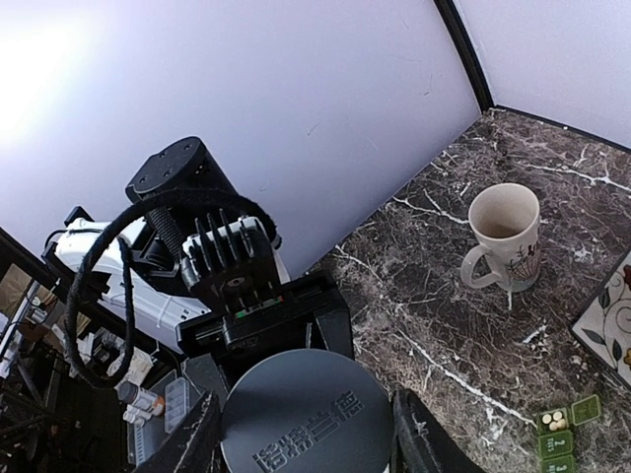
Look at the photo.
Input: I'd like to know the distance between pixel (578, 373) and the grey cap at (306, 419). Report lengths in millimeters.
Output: That's roughly 412 mm.
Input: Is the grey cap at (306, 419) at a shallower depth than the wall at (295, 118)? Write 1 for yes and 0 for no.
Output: 1
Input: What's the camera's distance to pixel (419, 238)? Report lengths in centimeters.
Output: It's roughly 59.1 cm from the lens.
